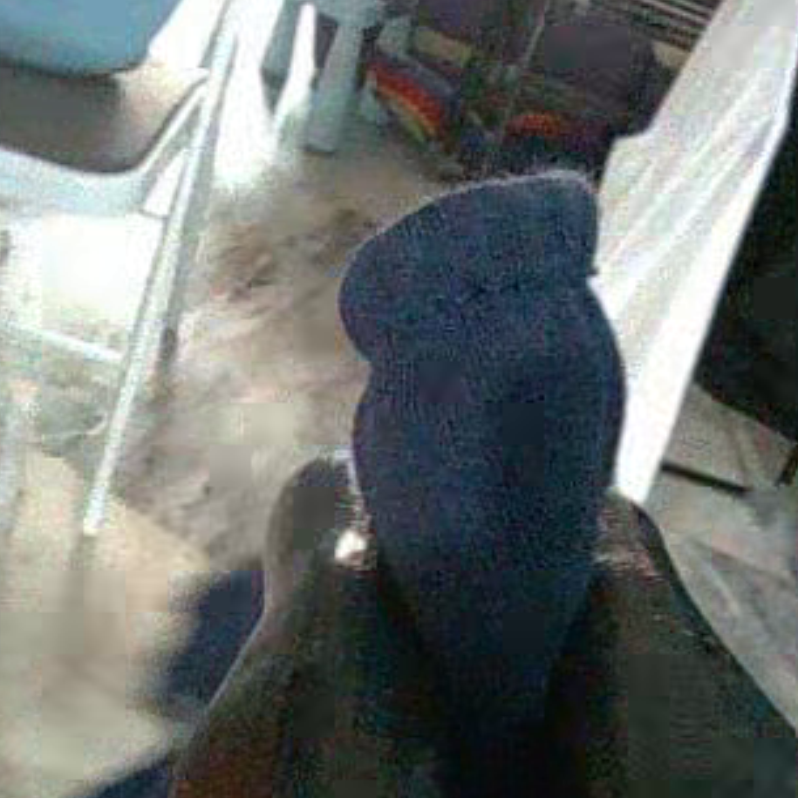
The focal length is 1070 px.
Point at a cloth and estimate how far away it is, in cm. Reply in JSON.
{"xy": [487, 448], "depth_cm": 6.2}
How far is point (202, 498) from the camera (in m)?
1.18
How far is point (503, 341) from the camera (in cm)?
6.3
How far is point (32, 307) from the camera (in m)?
1.31
